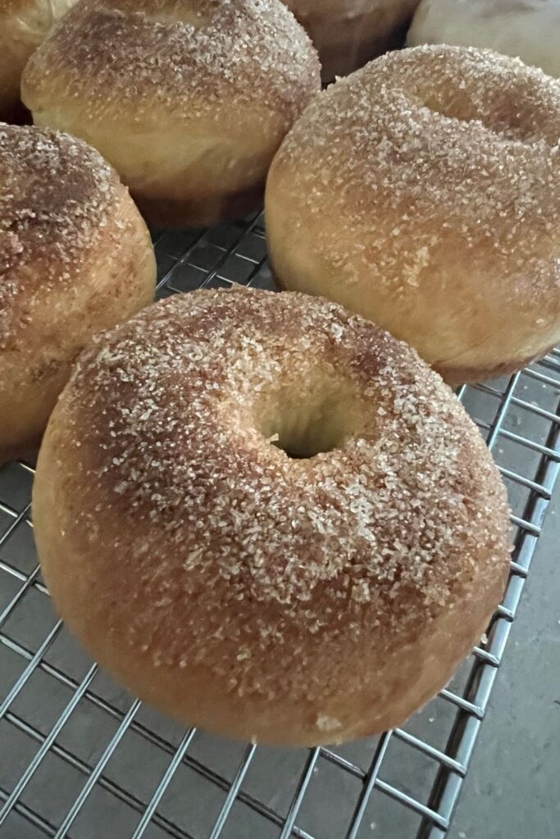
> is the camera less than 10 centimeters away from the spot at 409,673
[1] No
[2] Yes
1
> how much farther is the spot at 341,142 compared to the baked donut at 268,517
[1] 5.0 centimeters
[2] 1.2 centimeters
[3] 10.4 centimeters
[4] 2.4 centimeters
1
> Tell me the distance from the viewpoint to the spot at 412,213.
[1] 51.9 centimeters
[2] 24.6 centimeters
2
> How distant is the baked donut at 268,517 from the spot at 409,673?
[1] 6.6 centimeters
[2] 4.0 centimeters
2
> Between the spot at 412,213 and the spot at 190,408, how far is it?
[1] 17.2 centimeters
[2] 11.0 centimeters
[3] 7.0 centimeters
3
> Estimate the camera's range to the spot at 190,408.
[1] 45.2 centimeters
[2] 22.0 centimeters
2
